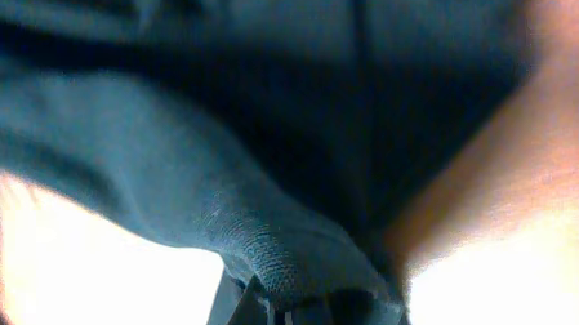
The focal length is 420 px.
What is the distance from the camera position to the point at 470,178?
0.184 m

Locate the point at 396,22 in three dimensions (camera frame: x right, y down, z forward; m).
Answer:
(0.050, -0.065, 0.195)

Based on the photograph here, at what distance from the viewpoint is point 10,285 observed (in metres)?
0.378

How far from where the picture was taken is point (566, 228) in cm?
16.8

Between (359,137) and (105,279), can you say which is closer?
(359,137)

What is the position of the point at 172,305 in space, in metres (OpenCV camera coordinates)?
(-0.078, 0.094, 0.276)

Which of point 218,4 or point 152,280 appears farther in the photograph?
point 152,280

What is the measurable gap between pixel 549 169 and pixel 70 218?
32.5 centimetres

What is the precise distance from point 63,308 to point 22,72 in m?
0.198

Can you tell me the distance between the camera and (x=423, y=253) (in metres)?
0.195

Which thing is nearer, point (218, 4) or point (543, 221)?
point (543, 221)

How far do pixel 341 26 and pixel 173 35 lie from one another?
10.5cm

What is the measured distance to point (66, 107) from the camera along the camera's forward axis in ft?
0.784

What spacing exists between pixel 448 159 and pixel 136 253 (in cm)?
21.7

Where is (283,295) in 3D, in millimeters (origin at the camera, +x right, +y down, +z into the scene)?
(-1, 25, 80)

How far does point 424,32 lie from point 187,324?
0.221 meters

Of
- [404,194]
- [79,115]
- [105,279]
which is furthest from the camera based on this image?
[105,279]

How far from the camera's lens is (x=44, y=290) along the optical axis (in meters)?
0.351

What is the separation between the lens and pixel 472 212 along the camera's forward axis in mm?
184

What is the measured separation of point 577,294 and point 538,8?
115mm

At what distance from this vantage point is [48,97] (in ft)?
0.793

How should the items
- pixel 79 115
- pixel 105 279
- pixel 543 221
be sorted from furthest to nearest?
1. pixel 105 279
2. pixel 79 115
3. pixel 543 221

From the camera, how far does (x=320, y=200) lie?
21.1cm
